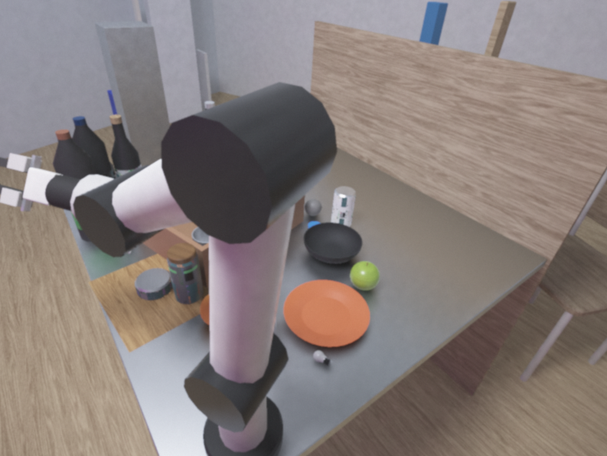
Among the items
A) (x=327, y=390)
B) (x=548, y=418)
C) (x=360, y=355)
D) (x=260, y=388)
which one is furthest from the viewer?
(x=548, y=418)

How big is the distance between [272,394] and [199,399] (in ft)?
0.775

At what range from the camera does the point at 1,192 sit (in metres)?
0.573

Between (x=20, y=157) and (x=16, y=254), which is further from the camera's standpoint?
(x=16, y=254)

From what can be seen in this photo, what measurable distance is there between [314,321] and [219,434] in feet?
1.047

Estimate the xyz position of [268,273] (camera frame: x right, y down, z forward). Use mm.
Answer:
(-34, 44, 348)

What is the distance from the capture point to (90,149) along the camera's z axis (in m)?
0.994

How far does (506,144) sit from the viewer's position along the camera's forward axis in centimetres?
107.4

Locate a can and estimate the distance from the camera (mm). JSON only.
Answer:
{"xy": [343, 205], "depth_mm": 1103}

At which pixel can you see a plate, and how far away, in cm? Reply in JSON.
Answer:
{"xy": [326, 313], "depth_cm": 86.4}

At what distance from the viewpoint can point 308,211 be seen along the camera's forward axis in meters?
1.180

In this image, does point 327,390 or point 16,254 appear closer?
point 327,390

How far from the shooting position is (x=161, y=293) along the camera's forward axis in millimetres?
870

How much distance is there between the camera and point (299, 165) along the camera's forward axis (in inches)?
10.74

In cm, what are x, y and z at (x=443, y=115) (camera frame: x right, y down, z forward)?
(46.8, -37.6, 120.7)

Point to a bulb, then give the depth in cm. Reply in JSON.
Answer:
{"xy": [321, 358], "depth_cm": 74.6}

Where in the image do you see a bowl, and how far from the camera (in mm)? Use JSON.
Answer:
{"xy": [332, 242], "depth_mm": 1088}

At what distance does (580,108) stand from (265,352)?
3.208ft

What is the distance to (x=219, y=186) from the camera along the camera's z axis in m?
0.263

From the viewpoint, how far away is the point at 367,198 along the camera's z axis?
1.323m

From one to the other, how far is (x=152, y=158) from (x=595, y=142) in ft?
6.588
